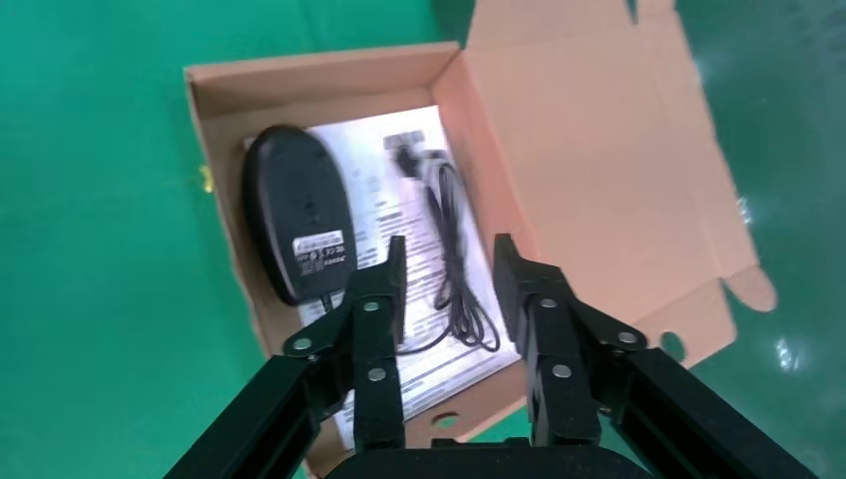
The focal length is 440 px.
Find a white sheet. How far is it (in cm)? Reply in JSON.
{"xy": [399, 200], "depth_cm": 30.9}
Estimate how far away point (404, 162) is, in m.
0.32
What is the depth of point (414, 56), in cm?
28.6
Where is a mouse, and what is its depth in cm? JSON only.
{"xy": [297, 210], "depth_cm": 26.0}
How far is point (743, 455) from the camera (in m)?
0.08
